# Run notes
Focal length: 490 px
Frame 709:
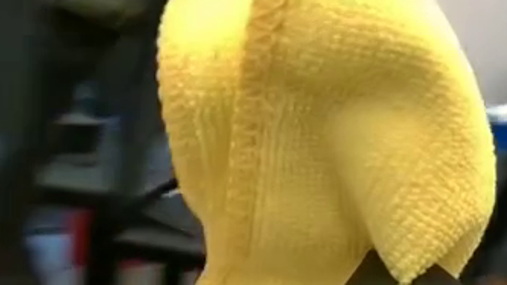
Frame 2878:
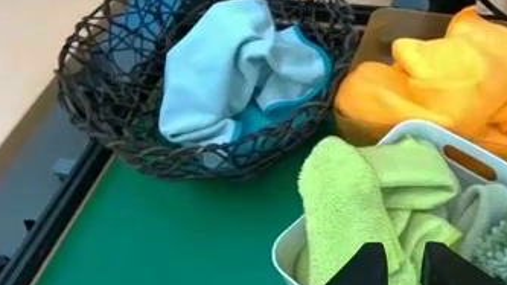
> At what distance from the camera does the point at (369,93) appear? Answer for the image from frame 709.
I'd say 9.9 cm.
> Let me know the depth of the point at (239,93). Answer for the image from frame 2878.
Depth: 48.6 cm.
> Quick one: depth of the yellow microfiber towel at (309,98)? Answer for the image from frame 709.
Close to 10.6 cm.
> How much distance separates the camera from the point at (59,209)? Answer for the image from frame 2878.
Roughly 55.1 cm from the viewpoint.
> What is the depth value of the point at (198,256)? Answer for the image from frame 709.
It's 89.9 cm away.
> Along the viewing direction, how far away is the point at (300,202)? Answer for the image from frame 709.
It's 11.2 cm away.
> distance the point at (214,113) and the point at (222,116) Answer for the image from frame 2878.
About 0.9 cm, straight-line.
